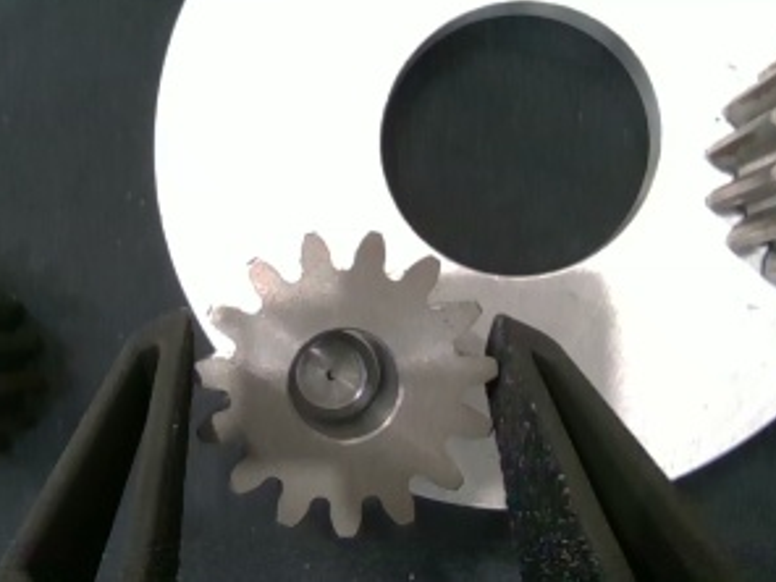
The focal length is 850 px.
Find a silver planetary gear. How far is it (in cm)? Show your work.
Pixel: (347, 378)
Edge pixels: (312, 234), (380, 503)
Size in pixels = sqrt((380 - 312)^2 + (503 - 234)^2) = 277 px
Physical size ≈ 3.7 cm
Distance from the camera = focal length * physical size / size in pixels = 850 * 3.7 / 277 = 11.4 cm
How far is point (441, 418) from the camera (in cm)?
11.4
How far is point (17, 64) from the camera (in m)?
0.176
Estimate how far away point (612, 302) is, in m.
0.155
